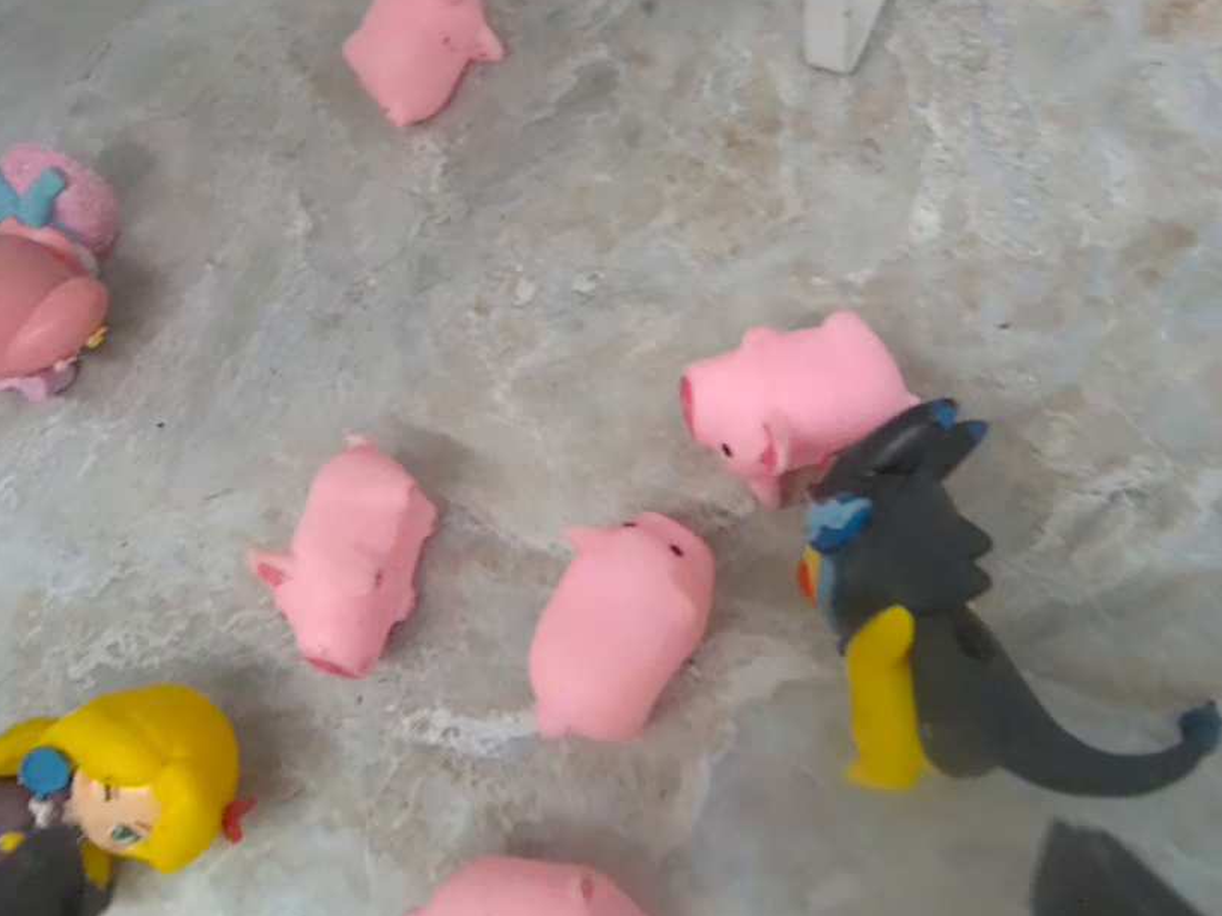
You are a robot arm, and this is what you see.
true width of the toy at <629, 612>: 3 cm
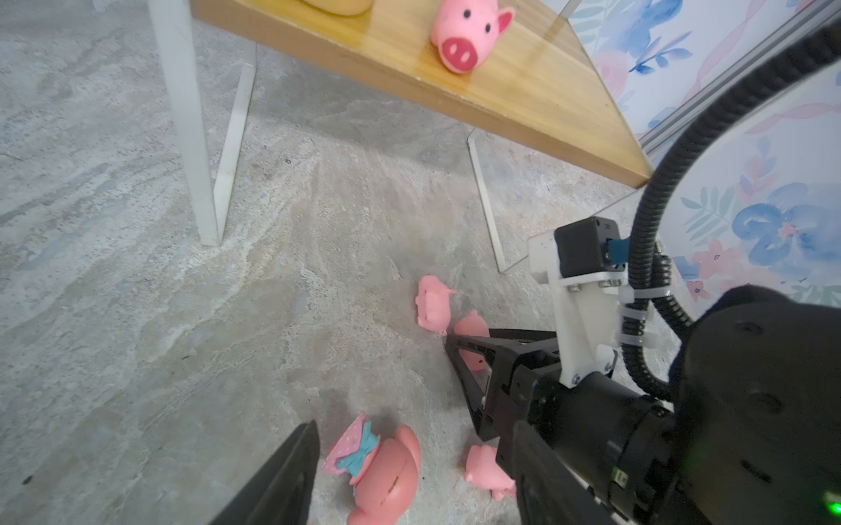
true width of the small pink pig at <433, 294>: 3 cm
